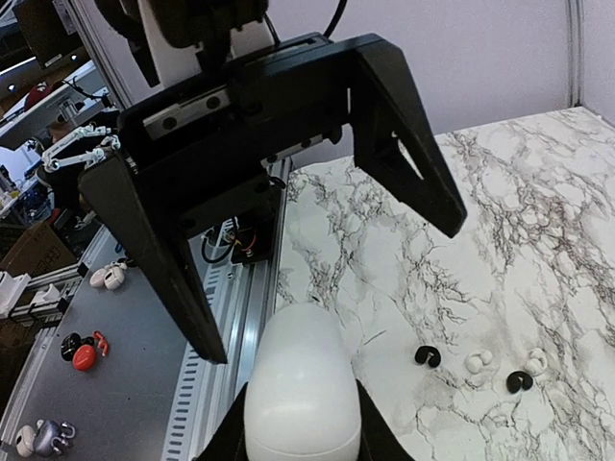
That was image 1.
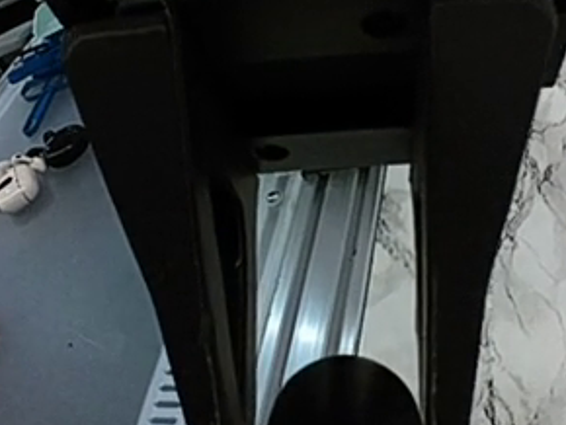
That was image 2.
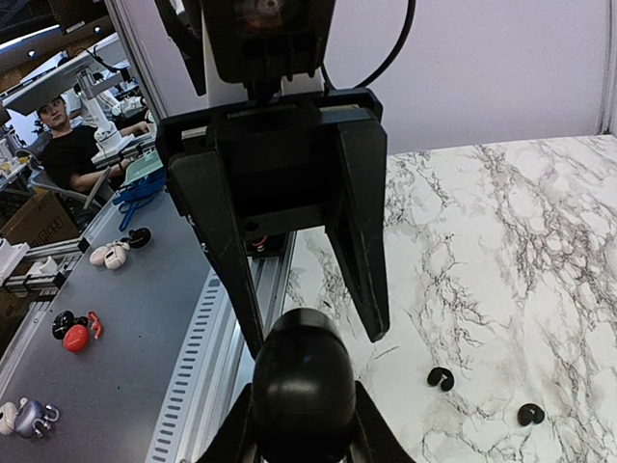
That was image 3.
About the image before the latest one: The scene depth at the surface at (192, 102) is 0.105 meters.
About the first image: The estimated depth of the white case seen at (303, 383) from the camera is 0.060 meters.
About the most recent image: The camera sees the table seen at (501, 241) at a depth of 0.383 meters.
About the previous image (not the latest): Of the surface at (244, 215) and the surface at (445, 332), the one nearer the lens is the surface at (445, 332).
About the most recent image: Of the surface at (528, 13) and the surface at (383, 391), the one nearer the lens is the surface at (383, 391).
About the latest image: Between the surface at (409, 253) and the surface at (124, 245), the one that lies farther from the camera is the surface at (124, 245).
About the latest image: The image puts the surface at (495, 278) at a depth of 0.345 meters.
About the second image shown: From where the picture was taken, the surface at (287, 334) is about 0.381 meters away.
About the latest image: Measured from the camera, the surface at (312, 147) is 0.132 meters away.
